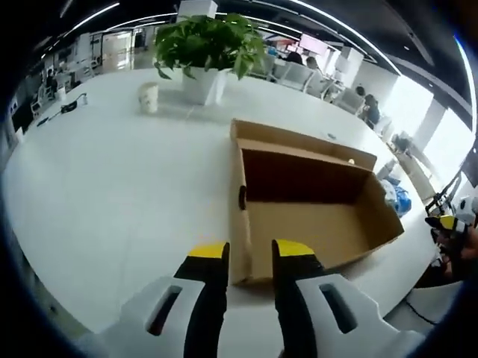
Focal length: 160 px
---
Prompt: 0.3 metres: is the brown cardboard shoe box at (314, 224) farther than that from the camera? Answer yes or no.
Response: no

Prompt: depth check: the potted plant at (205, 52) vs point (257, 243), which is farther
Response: the potted plant at (205, 52)

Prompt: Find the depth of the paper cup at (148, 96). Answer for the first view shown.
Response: approximately 0.331 metres

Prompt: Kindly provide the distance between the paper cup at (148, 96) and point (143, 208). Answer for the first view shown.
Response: approximately 0.310 metres

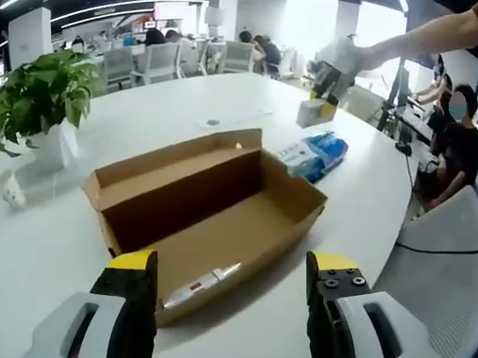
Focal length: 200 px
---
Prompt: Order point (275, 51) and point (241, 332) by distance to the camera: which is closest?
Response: point (241, 332)

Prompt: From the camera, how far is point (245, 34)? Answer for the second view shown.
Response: approximately 2.830 metres

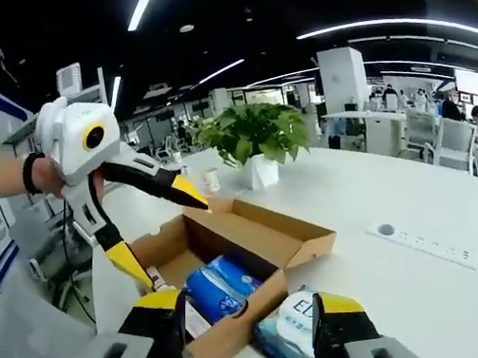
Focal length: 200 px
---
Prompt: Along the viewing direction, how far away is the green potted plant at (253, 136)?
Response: approximately 0.619 metres

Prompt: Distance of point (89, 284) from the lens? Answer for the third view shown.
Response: approximately 1.376 metres

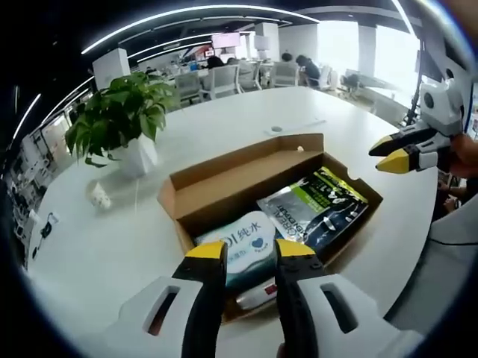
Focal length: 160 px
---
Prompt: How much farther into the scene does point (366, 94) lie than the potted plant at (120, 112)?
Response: approximately 2.755 metres

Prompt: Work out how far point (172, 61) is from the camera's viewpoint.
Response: approximately 4.496 metres

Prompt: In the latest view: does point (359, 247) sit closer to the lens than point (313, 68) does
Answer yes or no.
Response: yes

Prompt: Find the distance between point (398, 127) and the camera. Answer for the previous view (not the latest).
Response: approximately 2.377 metres

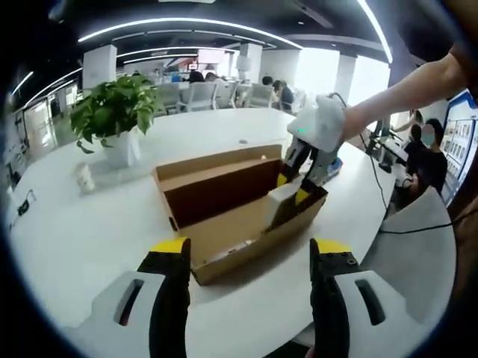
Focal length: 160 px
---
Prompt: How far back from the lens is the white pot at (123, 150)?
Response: approximately 0.400 metres

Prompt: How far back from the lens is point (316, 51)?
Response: approximately 3.834 metres

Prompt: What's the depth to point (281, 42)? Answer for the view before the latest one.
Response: approximately 4.347 metres

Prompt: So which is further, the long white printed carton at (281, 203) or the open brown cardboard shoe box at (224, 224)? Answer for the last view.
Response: the open brown cardboard shoe box

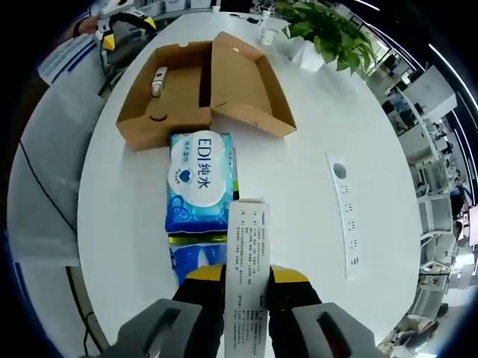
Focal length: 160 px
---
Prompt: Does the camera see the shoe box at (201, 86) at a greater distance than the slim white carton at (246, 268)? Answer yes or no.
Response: yes

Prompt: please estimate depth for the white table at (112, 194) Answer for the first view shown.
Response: approximately 0.194 metres

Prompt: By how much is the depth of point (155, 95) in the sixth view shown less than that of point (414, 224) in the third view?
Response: 0.055 metres

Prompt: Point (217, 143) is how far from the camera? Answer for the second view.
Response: approximately 0.475 metres

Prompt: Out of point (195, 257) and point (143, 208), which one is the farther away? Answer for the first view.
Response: point (143, 208)

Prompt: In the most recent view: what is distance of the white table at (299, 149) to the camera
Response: approximately 0.308 metres

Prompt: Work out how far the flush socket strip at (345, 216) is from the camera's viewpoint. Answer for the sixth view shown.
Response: approximately 0.292 metres

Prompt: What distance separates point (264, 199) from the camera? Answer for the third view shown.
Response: approximately 0.620 metres

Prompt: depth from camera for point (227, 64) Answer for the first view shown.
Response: approximately 0.360 metres

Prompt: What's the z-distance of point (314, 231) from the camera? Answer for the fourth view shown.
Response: approximately 0.191 metres

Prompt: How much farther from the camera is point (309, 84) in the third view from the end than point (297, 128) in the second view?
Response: 2.140 metres

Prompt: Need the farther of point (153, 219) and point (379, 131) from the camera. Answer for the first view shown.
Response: point (379, 131)

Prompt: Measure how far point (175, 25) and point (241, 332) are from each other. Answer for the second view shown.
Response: approximately 4.646 metres

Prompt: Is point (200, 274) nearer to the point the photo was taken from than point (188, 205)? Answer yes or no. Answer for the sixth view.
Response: yes

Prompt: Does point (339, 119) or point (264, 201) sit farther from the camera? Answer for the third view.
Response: point (339, 119)

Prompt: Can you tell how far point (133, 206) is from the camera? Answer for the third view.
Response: approximately 0.867 metres

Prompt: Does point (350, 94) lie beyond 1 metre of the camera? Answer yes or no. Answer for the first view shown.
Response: yes

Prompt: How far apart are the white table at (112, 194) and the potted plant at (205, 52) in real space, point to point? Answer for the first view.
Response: approximately 0.380 metres

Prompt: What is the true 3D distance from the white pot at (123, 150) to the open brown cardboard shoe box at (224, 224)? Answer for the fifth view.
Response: approximately 0.406 metres

